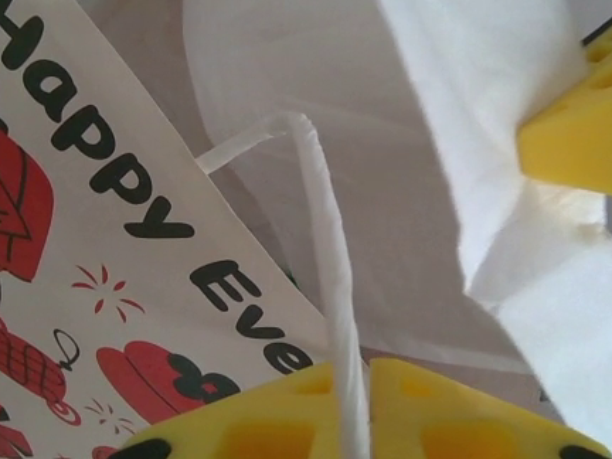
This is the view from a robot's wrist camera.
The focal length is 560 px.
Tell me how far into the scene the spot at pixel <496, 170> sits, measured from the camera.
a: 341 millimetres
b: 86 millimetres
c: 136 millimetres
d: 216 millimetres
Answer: c
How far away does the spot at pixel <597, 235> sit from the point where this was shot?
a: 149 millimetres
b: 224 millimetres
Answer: a
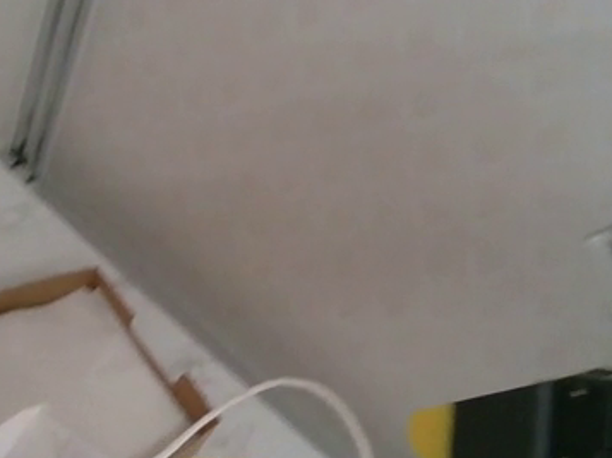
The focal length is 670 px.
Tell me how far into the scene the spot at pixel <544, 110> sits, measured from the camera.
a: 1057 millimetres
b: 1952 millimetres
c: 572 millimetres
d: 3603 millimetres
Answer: c
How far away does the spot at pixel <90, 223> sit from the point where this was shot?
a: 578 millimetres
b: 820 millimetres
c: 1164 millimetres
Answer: b
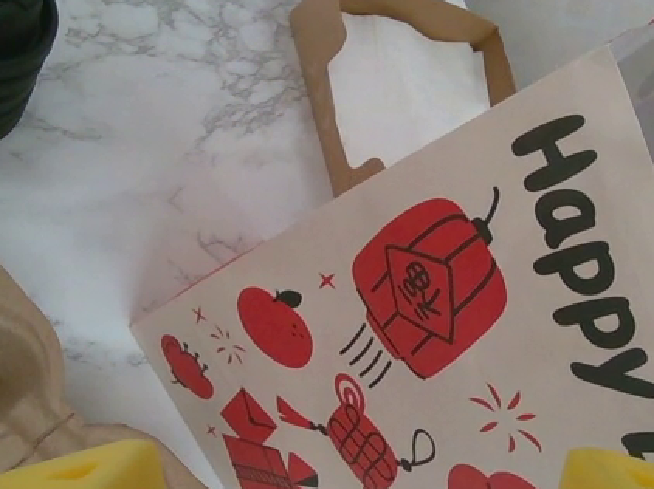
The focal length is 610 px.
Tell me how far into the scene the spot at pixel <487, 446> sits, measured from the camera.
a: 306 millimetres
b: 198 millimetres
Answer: b
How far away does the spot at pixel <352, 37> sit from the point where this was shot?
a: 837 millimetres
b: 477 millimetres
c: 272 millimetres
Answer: b
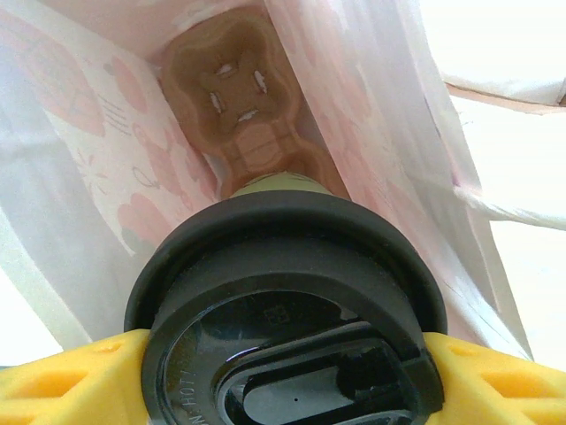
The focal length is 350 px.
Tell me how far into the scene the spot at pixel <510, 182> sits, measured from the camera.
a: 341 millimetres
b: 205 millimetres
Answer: a
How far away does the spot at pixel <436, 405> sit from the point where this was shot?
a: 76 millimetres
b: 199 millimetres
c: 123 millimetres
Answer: a
